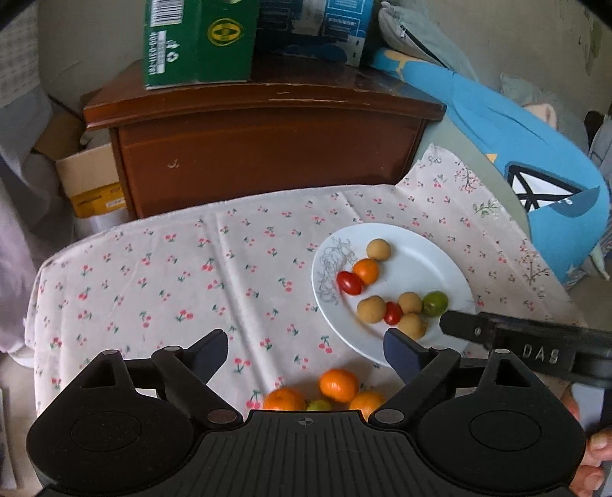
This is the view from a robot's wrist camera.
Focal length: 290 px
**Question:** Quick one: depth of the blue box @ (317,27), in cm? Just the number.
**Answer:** 40.1

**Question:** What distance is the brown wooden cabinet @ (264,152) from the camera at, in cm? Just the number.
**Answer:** 34.7

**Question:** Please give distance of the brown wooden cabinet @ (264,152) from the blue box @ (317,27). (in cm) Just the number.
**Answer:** 31.7

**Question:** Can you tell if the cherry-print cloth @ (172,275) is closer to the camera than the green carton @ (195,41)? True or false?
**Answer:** false

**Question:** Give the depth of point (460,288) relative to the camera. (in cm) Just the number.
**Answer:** 32.6

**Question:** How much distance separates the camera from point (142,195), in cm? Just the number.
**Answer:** 31.6

